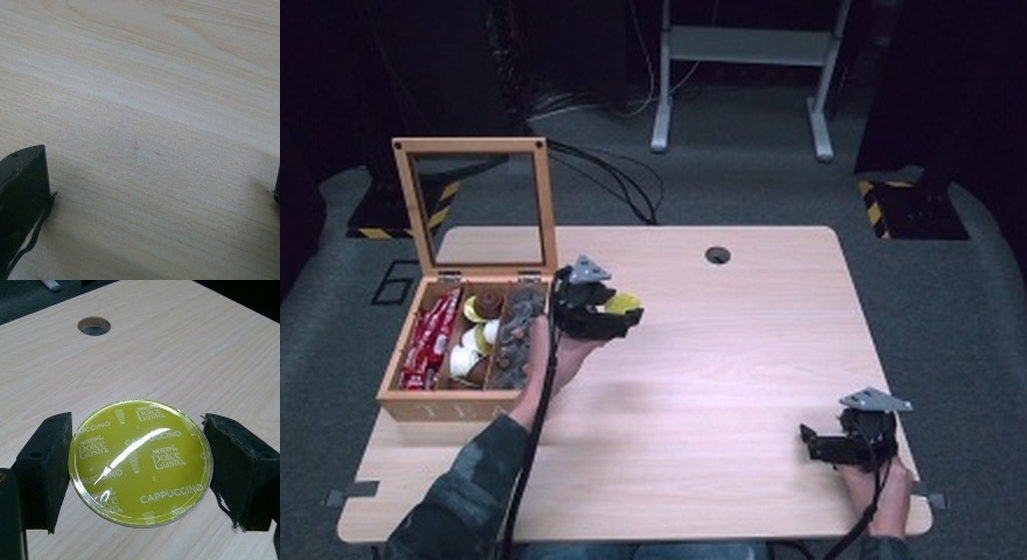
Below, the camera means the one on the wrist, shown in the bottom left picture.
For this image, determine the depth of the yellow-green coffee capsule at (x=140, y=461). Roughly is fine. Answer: It's 88 mm away.
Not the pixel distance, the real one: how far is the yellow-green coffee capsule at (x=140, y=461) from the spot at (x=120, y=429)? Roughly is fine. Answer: Roughly 14 mm.
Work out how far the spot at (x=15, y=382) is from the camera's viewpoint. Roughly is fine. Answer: About 294 mm.
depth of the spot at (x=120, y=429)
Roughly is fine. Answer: 93 mm from the camera.
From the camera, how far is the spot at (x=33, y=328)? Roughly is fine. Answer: Approximately 360 mm.
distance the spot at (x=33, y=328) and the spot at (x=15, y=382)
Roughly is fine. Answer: Around 111 mm, point to point.
